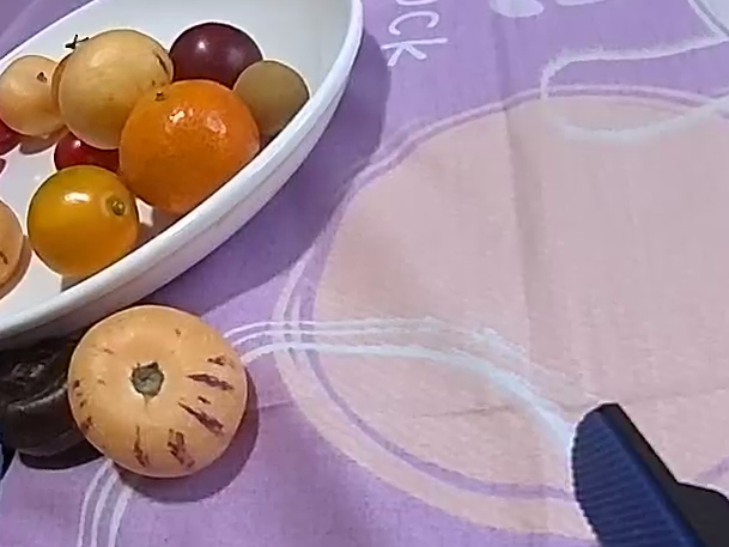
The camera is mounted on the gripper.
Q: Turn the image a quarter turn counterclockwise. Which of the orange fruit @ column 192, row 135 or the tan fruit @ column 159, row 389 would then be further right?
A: the tan fruit
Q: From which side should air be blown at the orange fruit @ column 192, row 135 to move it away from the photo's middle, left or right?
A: right
